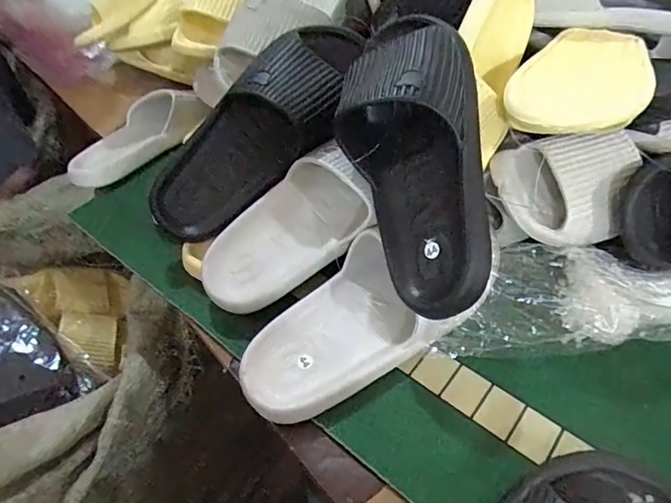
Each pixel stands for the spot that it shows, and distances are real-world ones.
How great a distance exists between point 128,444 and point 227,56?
1.478ft

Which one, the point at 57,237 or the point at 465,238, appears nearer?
the point at 465,238

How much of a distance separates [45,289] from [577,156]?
78.6 cm

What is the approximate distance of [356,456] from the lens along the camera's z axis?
1.244ft

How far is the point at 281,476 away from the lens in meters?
0.74

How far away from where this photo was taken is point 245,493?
2.301 feet

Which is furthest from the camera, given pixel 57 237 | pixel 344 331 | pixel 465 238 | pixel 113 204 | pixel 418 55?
pixel 57 237

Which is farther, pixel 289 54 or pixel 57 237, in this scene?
pixel 57 237

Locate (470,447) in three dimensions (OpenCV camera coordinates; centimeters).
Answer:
(10.9, 15.7, 38.3)

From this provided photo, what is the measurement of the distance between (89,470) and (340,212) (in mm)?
374

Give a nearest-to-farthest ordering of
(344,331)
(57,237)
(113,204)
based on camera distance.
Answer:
(344,331) < (113,204) < (57,237)

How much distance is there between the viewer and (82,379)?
64.1cm

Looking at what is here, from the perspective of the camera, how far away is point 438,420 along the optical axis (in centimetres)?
39.9

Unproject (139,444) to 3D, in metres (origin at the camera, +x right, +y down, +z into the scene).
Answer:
(-0.236, 0.231, 0.573)

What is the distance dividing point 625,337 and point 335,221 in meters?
0.28

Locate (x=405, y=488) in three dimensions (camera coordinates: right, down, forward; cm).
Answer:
(5.4, 18.2, 36.7)

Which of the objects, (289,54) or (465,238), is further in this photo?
(289,54)

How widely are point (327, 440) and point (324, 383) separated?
0.152ft

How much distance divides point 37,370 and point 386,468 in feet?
1.47

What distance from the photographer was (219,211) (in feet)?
1.64

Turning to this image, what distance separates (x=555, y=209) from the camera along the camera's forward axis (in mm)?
473

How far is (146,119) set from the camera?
0.70m

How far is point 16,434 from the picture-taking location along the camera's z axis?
17.82 inches
